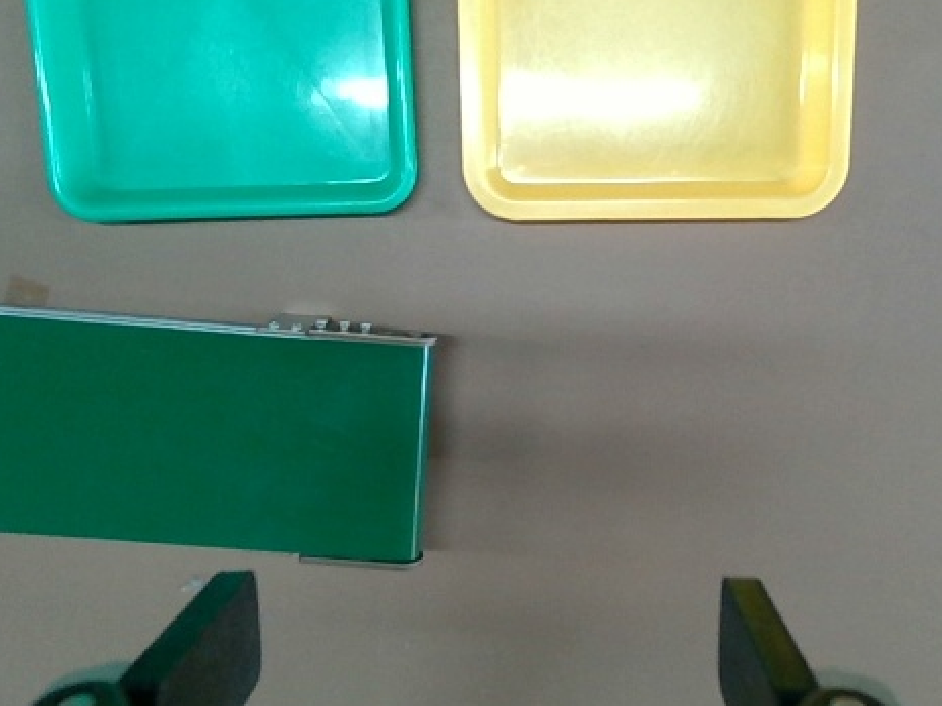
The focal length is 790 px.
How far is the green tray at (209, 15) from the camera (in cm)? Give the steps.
Real span: about 25.0 cm
Edge pixels: (31, 21), (407, 9)
Apparent span = sqrt((407 - 31)^2 + (21 - 9)^2) = 376 px
Depth = focal length * real span / apparent span = 790 * 25.0 / 376 = 52.5 cm
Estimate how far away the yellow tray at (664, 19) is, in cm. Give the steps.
Real span: about 26.4 cm
Edge pixels: (460, 19), (853, 19)
Apparent span = 853 - 460 = 393 px
Depth = focal length * real span / apparent span = 790 * 26.4 / 393 = 53.1 cm
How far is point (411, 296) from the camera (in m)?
0.573
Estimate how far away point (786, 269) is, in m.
0.574
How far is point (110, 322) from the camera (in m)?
0.505
